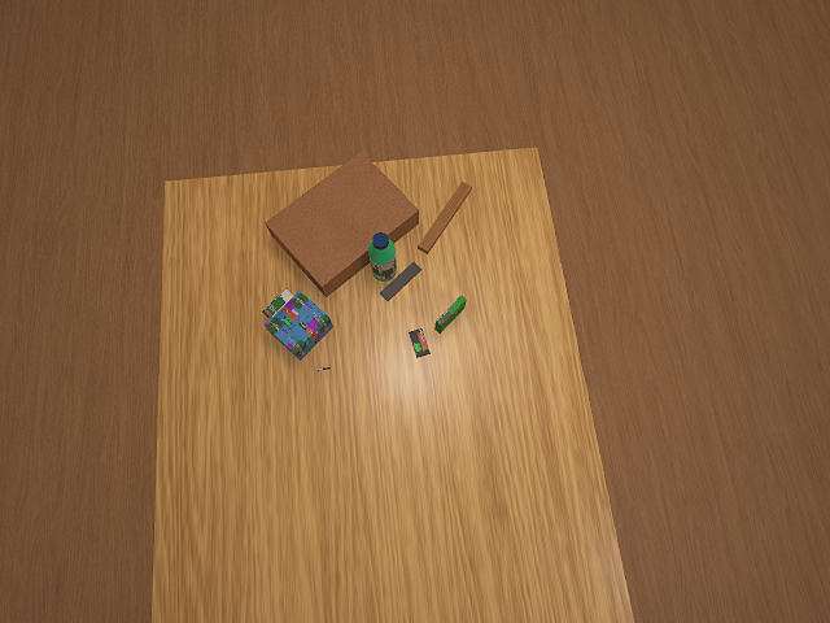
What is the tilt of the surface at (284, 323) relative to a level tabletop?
0 degrees

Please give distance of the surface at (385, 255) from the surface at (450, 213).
220 millimetres

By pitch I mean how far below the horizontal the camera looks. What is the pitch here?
72 degrees

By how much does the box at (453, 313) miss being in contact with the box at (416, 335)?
25 millimetres

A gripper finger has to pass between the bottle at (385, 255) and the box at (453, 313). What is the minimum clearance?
140 millimetres

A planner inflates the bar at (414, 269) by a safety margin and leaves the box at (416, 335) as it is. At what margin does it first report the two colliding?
80 millimetres

